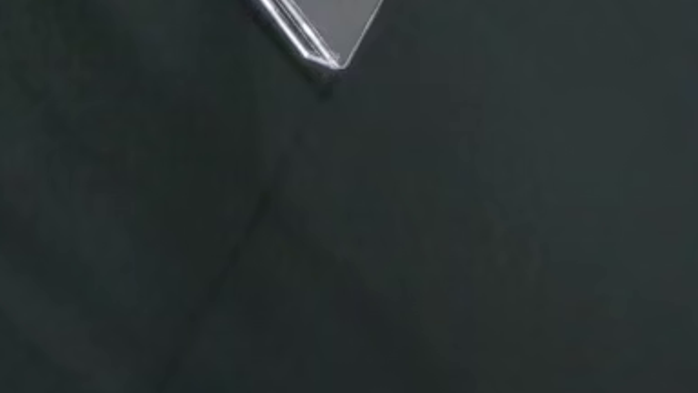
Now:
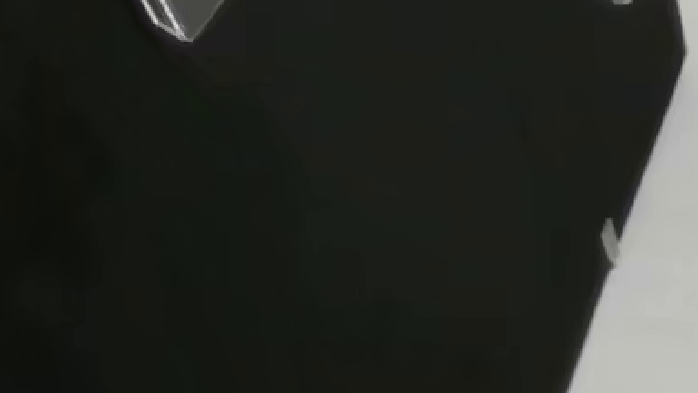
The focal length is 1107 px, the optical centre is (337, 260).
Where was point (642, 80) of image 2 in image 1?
out of view
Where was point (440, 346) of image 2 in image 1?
[664, 347]
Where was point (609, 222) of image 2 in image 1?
out of view
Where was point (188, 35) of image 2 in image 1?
[340, 63]
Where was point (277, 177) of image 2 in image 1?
[455, 192]
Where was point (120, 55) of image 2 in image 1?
[274, 92]
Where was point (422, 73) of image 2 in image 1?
[597, 60]
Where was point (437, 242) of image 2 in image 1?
[642, 236]
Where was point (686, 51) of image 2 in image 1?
out of view
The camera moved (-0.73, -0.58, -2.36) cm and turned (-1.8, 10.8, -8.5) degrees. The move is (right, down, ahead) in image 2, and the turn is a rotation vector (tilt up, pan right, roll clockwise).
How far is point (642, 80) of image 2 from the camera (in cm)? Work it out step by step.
Match in image 1: out of view, so can't triangulate
Depth by eye: about 98.3 cm
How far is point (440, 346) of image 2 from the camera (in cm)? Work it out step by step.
Match in image 1: (664, 347)
Lens distortion: small
With the camera's turn undone = (664, 347) rotated by (1.8, -10.8, 8.5) degrees = (434, 340)
Disparity in x = 434 - 440 = -6 px, too small to triangulate
Depth by eye: about 68.8 cm
